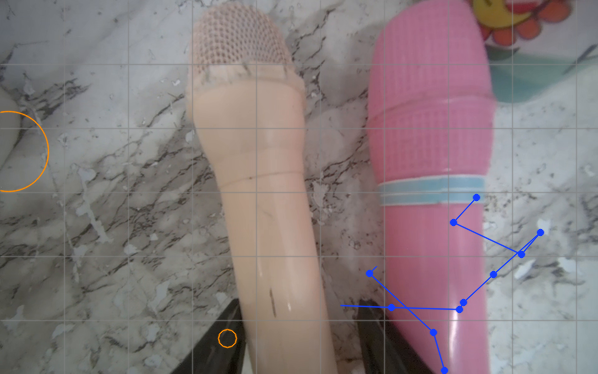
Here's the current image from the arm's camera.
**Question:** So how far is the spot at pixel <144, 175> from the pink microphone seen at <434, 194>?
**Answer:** approx. 14.2 cm

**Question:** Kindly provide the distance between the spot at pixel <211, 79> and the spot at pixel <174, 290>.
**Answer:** approx. 9.9 cm

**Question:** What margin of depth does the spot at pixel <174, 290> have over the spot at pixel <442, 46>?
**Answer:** approx. 3.5 cm

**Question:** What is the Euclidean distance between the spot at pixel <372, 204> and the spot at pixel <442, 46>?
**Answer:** approx. 6.6 cm

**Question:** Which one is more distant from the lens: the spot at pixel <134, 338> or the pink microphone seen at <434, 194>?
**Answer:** the spot at pixel <134, 338>

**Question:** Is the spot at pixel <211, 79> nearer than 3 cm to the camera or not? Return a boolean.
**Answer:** false

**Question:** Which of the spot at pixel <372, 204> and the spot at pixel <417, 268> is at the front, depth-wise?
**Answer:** the spot at pixel <417, 268>

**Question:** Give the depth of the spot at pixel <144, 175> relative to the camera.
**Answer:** approx. 11.7 cm

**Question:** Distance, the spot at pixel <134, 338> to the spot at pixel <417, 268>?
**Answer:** approx. 14.0 cm

